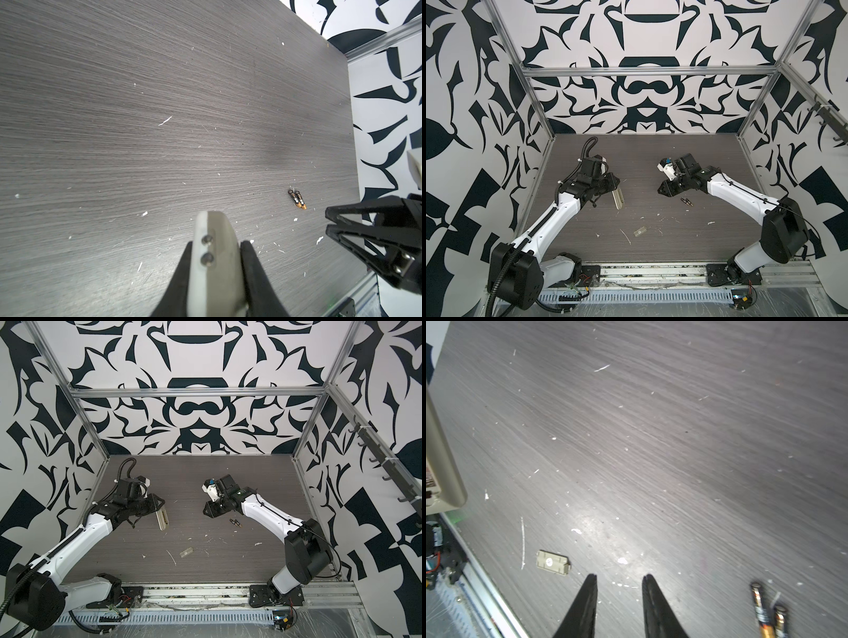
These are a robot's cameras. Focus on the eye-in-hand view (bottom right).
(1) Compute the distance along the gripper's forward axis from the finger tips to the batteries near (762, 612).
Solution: 3.1 cm
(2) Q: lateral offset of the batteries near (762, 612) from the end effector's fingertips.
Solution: right by 13.2 cm
